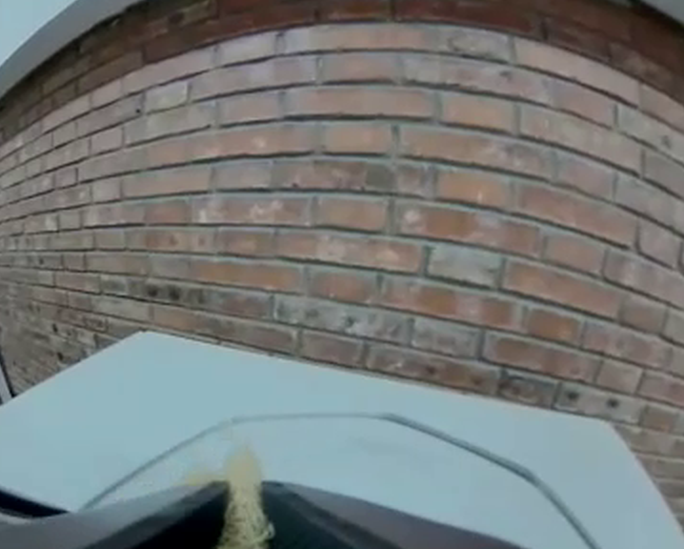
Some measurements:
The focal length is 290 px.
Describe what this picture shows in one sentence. A curved-looking, wide-angle view shows a brick wall behind a plain white surface, with dark gripper parts and something pale yellow at the bottom edge.
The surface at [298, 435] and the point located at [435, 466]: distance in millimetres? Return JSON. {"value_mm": 141}
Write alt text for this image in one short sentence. A white surface in front of a reddish brick wall, seen from a gripper's camera.
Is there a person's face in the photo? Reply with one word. No
